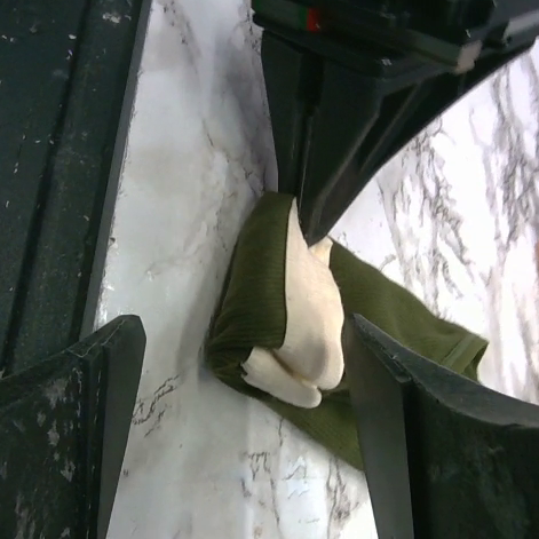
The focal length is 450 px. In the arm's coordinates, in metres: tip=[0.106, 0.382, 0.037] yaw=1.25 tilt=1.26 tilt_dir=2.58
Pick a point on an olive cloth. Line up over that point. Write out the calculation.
Olive cloth: at (250, 320)
Going straight down, the gripper lands at: (242, 326)
Offset right in the image ≈ 0.002 m
Offset up in the image ≈ 0.002 m
Image right, in the arm's axes = (cos(yaw), sin(yaw)) = (cos(1.25), sin(1.25)) = (0.315, 0.949)
Image up, in the arm's axes = (-sin(yaw), cos(yaw)) = (-0.949, 0.315)
Move = offset right × image right + offset up × image up = 0.002 × (0.315, 0.949) + 0.002 × (-0.949, 0.315) = (-0.001, 0.003) m
Goal = tip + move = (0.106, 0.382) + (-0.001, 0.003) = (0.105, 0.385) m
Length of the move = √((-0.001)² + 0.003²) = 0.003 m
Lined up before the move (within 0.02 m)? 0.003 < 0.02, so yes
